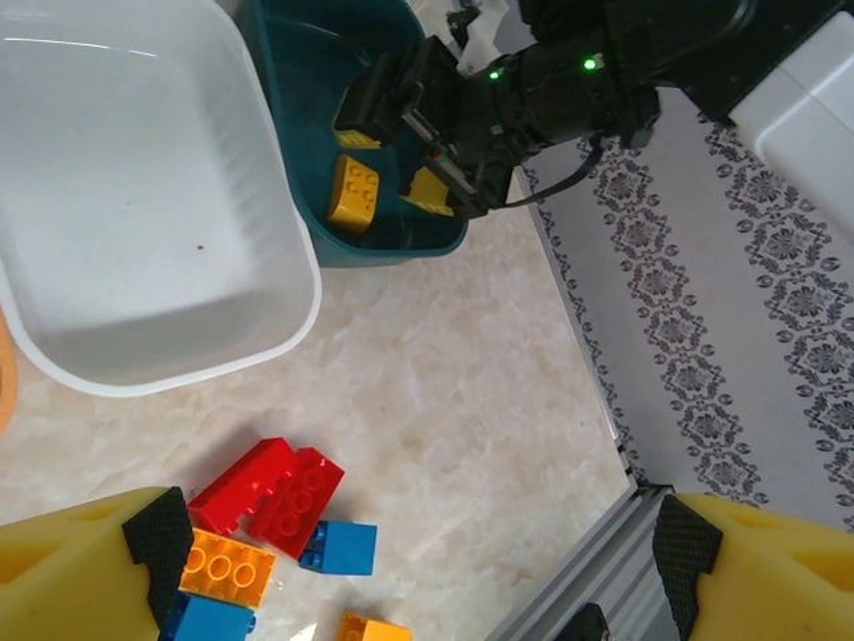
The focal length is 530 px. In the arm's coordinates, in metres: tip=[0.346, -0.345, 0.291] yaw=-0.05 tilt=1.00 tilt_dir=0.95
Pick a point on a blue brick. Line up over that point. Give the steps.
Blue brick: pixel (344, 548)
Going straight down, the gripper lands at: (108, 508)
Error right in the image ~ 0.135 m
Error up in the image ~ -0.023 m
Image right, in the arm's axes = (cos(yaw), sin(yaw)) = (cos(-0.05), sin(-0.05)) = (0.999, -0.050)
Image up, in the arm's axes = (-sin(yaw), cos(yaw)) = (0.050, 0.999)
Move = error right * image right + error up * image up = 0.135 * (0.999, -0.050) + (-0.023) * (0.050, 0.999) = (0.134, -0.030) m
Goal = tip + move = (0.346, -0.345) + (0.134, -0.030) = (0.480, -0.375) m
Distance to move = sqrt(0.134**2 + (-0.030)**2) = 0.137 m
Already lined up (within 0.02 m)? 0.137 >= 0.02, so no
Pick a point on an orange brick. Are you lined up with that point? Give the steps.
Orange brick: pixel (230, 568)
Going straight down, the gripper lands at: (108, 508)
Error right in the image ~ 0.064 m
Error up in the image ~ -0.032 m
Image right, in the arm's axes = (cos(yaw), sin(yaw)) = (cos(-0.05), sin(-0.05)) = (0.999, -0.050)
Image up, in the arm's axes = (-sin(yaw), cos(yaw)) = (0.050, 0.999)
Move = error right * image right + error up * image up = 0.064 * (0.999, -0.050) + (-0.032) * (0.050, 0.999) = (0.062, -0.035) m
Goal = tip + move = (0.346, -0.345) + (0.062, -0.035) = (0.408, -0.380) m
Distance to move = sqrt(0.062**2 + (-0.035)**2) = 0.071 m
Lined up (within 0.02 m)? 0.071 >= 0.02, so no
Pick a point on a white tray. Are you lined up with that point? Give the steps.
White tray: pixel (134, 200)
Going straight down, the gripper lands at: (108, 508)
Error right in the image ~ -0.020 m (measured in the arm's xy plane; from this camera angle, the point appears right of the landing spot)
Error up in the image ~ 0.185 m
Image right, in the arm's axes = (cos(yaw), sin(yaw)) = (cos(-0.05), sin(-0.05)) = (0.999, -0.050)
Image up, in the arm's axes = (-sin(yaw), cos(yaw)) = (0.050, 0.999)
Move = error right * image right + error up * image up = -0.020 * (0.999, -0.050) + 0.185 * (0.050, 0.999) = (-0.011, 0.186) m
Goal = tip + move = (0.346, -0.345) + (-0.011, 0.186) = (0.335, -0.159) m
Distance to move = sqrt((-0.011)**2 + 0.186**2) = 0.186 m
Lined up (within 0.02 m)? 0.186 >= 0.02, so no
